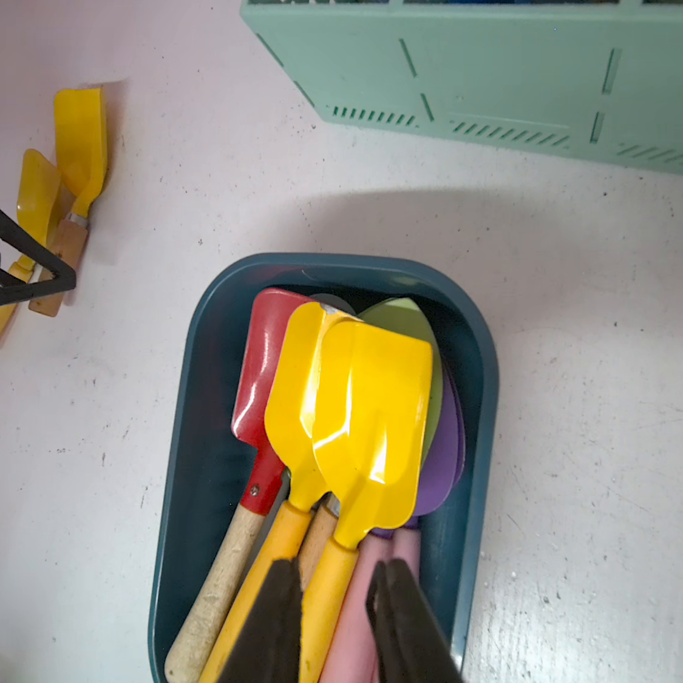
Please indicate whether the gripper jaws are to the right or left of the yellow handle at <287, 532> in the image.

right

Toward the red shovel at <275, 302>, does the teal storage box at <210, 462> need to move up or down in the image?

up

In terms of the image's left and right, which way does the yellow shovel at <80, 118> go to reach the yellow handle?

right

